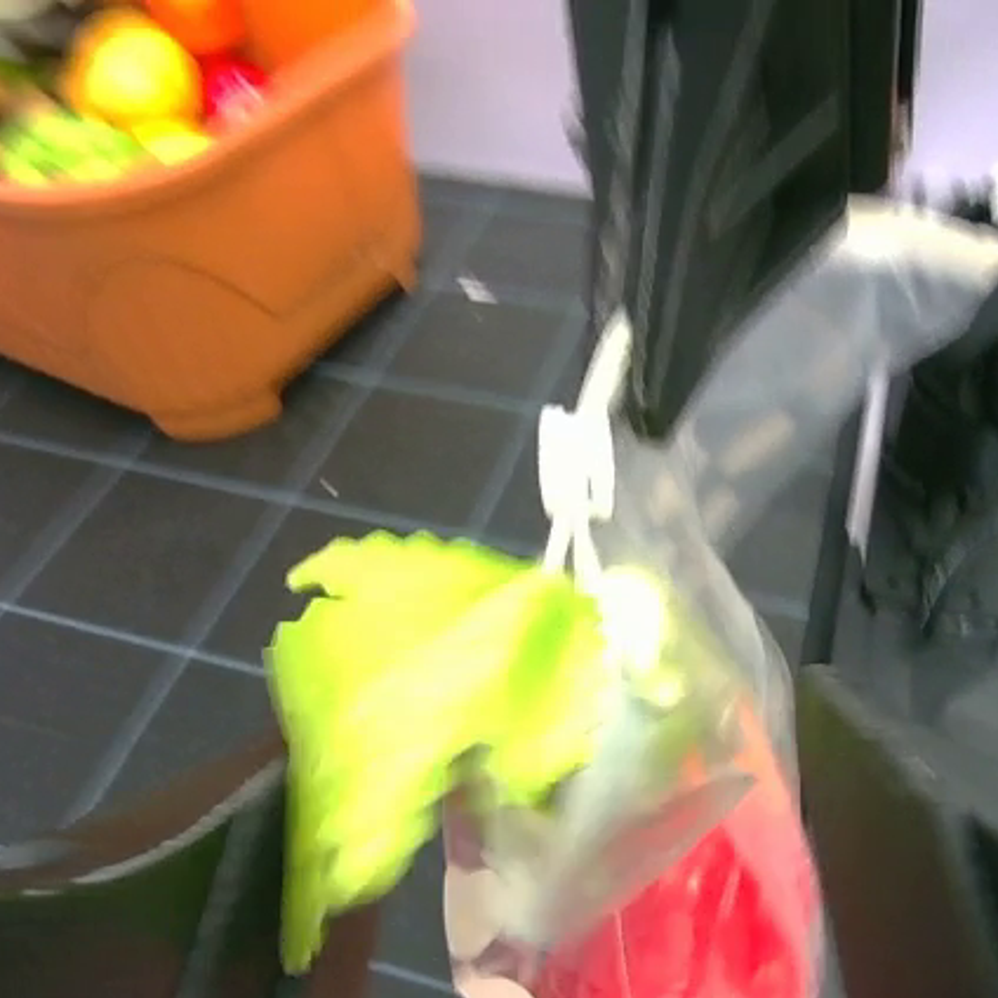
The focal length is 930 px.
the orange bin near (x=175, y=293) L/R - left
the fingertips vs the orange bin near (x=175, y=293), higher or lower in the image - lower
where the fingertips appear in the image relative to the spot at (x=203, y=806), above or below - above
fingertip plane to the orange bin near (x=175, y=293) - 313mm
